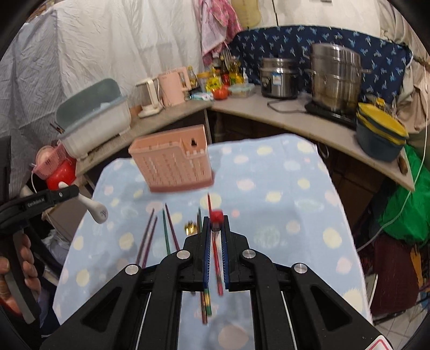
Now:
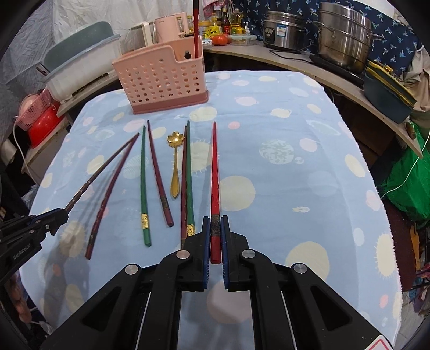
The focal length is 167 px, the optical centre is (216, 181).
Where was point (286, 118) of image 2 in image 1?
[277, 202]
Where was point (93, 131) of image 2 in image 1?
[117, 204]
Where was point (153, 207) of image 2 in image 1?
hidden
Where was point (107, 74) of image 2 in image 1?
[119, 136]
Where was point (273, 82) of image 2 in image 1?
[269, 155]
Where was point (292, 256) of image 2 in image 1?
hidden
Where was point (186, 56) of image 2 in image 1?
[192, 144]
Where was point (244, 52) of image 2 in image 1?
[243, 109]
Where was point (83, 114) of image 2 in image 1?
[102, 180]
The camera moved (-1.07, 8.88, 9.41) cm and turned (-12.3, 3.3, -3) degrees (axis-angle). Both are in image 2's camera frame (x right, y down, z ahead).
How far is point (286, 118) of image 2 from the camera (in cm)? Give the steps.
Match in image 1: (277, 202)
Lens distortion: too large to triangulate
Depth ≈ 27.0 cm
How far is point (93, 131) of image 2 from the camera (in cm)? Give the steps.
Match in image 1: (117, 204)
Lens distortion: too large to triangulate
Depth ≈ 32.9 cm
